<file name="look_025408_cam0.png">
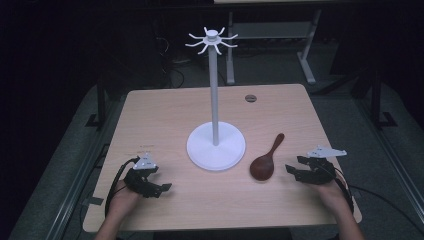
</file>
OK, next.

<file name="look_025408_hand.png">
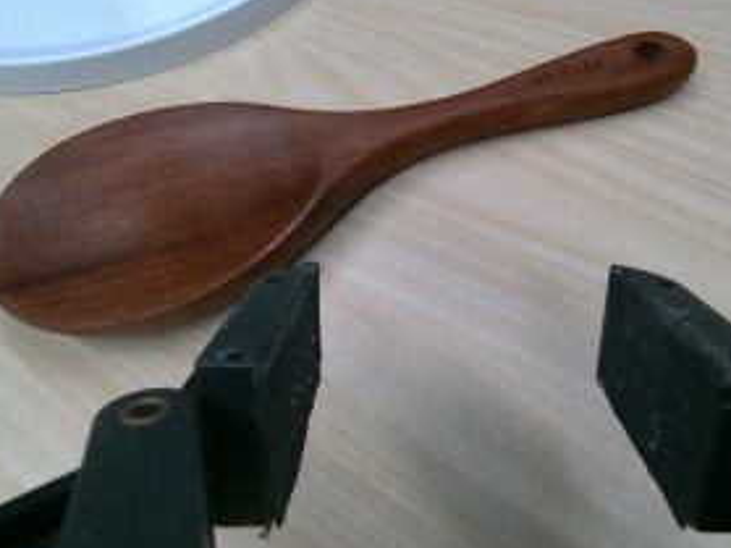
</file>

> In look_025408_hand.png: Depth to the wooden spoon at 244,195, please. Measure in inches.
6.2 in
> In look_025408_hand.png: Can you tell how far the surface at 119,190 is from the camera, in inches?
6.4 in
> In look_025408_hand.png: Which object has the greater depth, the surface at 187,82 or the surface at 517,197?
the surface at 187,82
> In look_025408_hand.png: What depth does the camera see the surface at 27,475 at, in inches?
5.2 in
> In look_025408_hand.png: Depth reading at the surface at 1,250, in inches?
6.1 in
